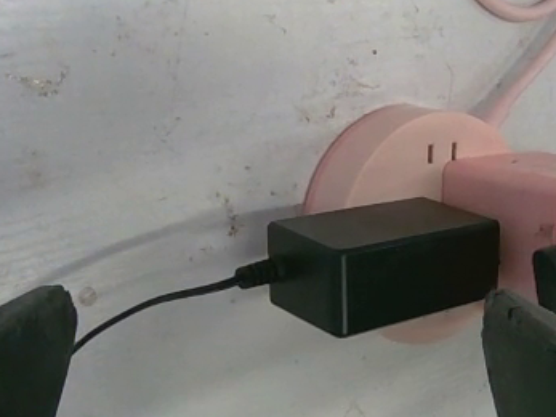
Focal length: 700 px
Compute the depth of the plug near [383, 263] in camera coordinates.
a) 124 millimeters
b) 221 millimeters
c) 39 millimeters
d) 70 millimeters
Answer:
b
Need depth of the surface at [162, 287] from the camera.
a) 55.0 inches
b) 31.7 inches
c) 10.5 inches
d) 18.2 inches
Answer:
c
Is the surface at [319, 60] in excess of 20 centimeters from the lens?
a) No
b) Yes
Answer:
b
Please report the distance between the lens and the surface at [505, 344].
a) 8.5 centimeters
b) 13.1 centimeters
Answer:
b
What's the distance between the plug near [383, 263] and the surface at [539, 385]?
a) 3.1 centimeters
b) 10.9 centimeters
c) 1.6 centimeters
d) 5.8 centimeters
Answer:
b
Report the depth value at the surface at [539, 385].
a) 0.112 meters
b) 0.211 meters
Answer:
a
